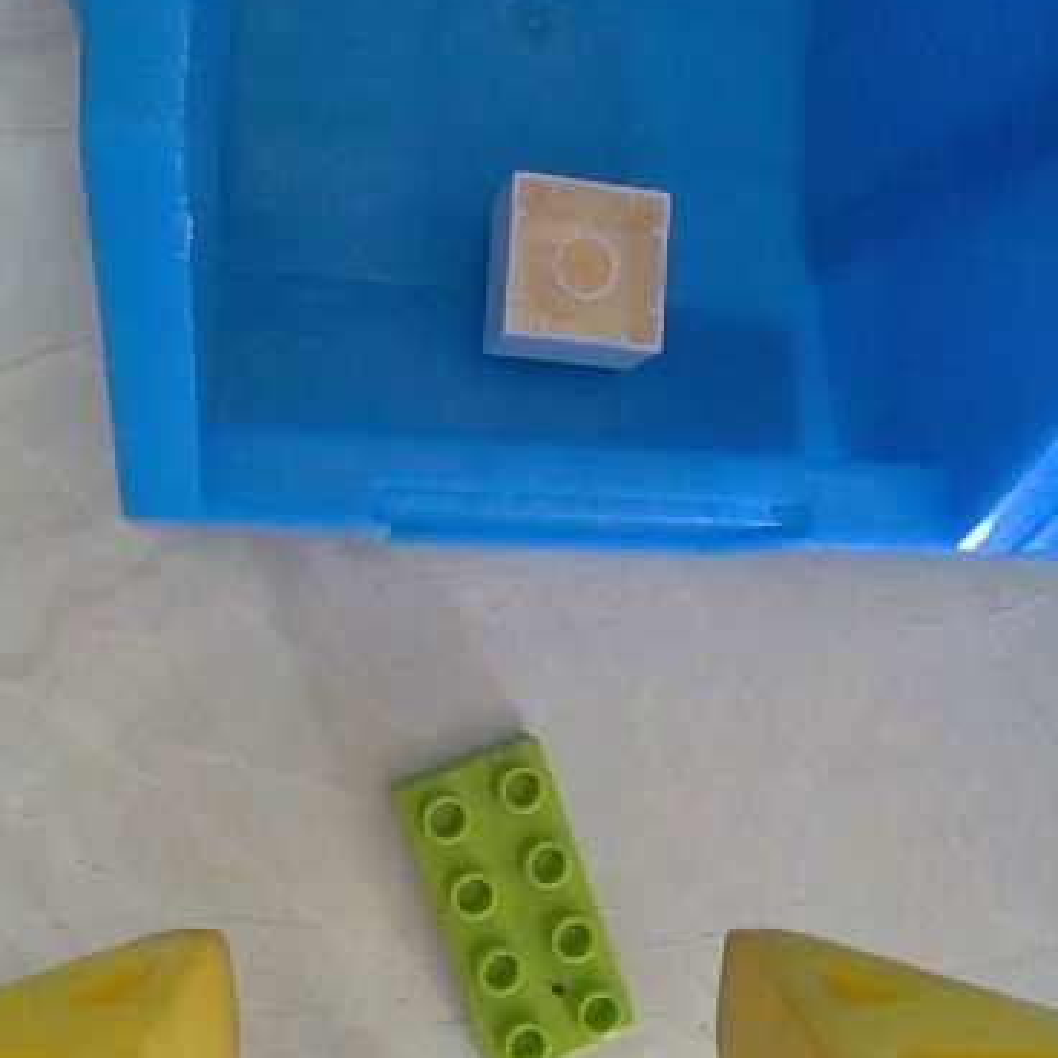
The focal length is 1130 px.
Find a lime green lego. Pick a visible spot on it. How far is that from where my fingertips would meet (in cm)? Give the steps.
Where the fingertips would meet: pixel (476, 991), depth: about 9.3 cm
Lime green lego: pixel (487, 817), depth: about 22.6 cm
Forward = object depth - fingertip depth = 22.6 - 9.3 = 13.3 cm
Right of the fingertips: about 0.3 cm
Down from the fingertips: about 1.5 cm
Total distance = sqrt(forward^2 + right^2 + down^2) = sqrt(13.3^2 + 0.3^2 + 1.5^2) = 13.4 cm
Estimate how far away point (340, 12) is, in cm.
23.2
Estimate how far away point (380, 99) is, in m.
0.23
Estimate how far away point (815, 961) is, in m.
0.08
